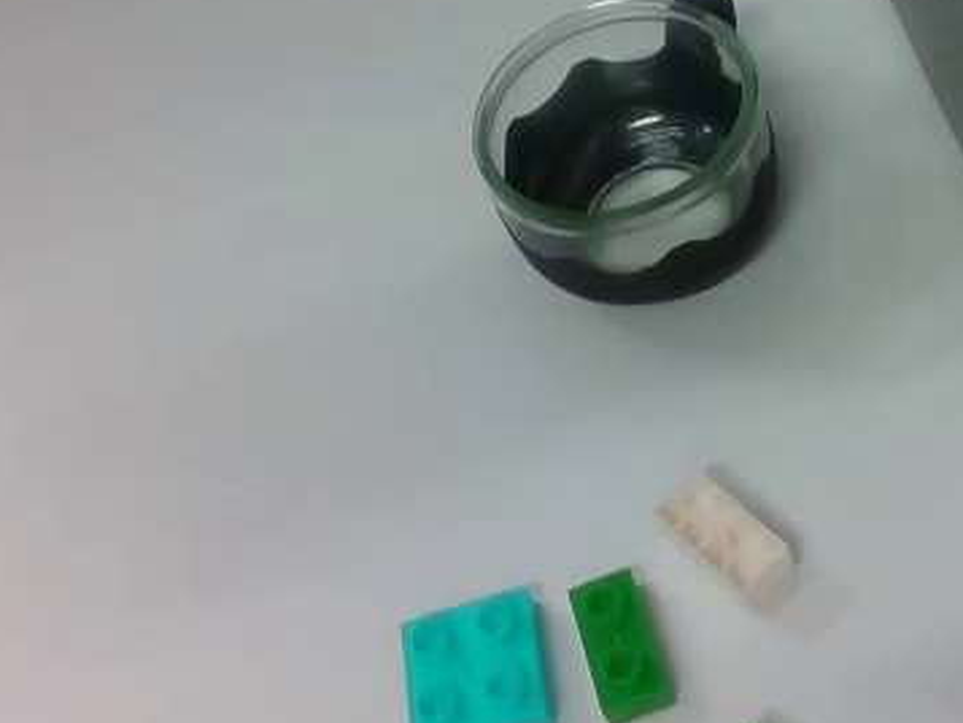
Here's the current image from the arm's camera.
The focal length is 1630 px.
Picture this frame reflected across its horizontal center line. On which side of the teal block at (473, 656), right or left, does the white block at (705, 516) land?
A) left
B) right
B)
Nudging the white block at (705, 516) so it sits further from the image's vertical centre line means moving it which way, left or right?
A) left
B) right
B)
